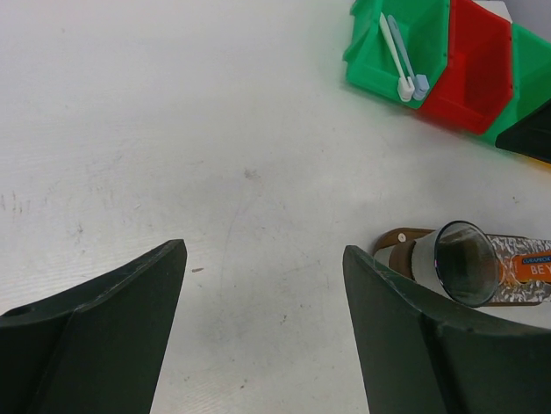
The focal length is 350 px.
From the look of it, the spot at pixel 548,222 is 58.0 centimeters from the camera.
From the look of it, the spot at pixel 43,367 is 6.1 centimeters from the camera.
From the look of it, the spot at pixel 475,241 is 35.0 centimeters from the camera.
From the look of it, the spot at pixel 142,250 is 36.1 centimeters from the camera.
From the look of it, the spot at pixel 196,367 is 35.2 centimeters from the camera.
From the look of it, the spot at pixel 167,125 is 40.1 centimeters from the camera.
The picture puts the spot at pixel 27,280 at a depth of 32.1 centimeters.
